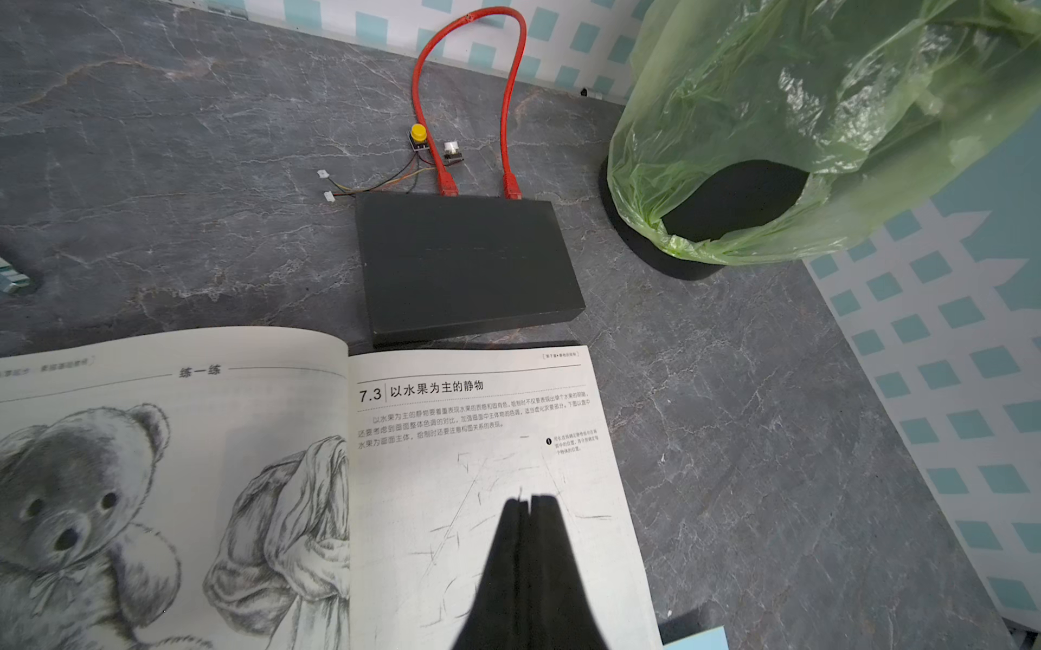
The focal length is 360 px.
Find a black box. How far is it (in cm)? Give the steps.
Location: (464, 260)
Endpoints: (363, 270), (565, 245)
Apparent size = sqrt((565 - 363)^2 + (270 - 245)^2) = 204 px
True size: about 15.9 cm
Depth = focal length * true size / apparent size = 360 * 15.9 / 204 = 28.1 cm
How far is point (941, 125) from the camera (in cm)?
21.3
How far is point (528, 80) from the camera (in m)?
0.474
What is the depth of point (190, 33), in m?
0.277
